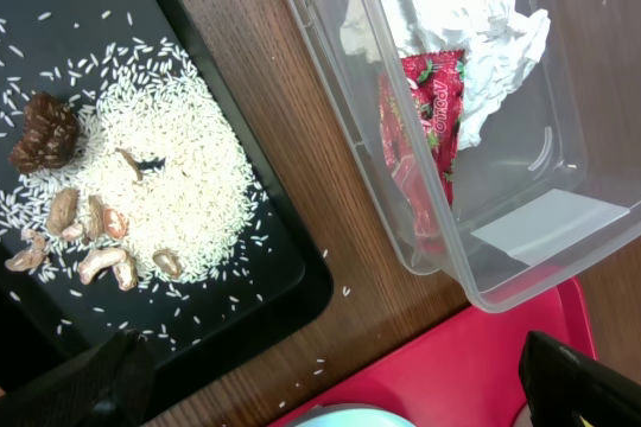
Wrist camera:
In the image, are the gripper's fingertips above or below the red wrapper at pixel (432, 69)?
below
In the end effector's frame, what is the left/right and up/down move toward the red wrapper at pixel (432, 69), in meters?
0.06 meters right / 0.05 meters up
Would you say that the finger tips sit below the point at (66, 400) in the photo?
no
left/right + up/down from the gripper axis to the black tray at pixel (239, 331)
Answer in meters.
0.07 meters left / 0.12 meters down
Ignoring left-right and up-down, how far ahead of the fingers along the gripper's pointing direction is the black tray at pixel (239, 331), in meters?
0.14 meters
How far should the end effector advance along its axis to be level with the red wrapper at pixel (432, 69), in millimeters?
197 millimeters
